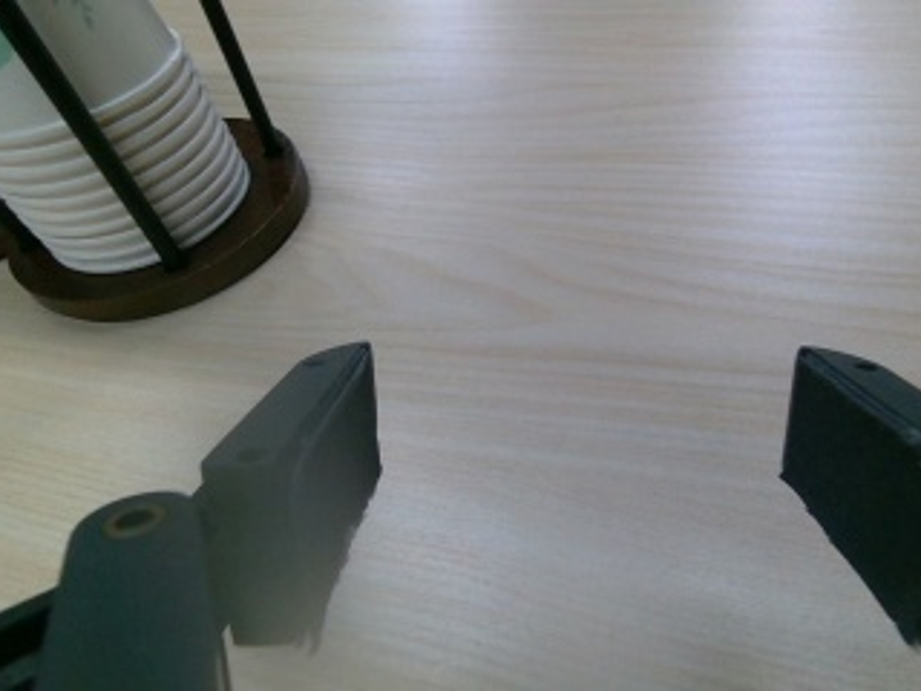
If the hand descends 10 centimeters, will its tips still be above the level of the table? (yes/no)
no
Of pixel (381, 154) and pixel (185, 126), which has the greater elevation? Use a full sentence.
The one that's higher is pixel (185, 126).
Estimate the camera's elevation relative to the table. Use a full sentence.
The camera is 14.4 centimeters above the table.
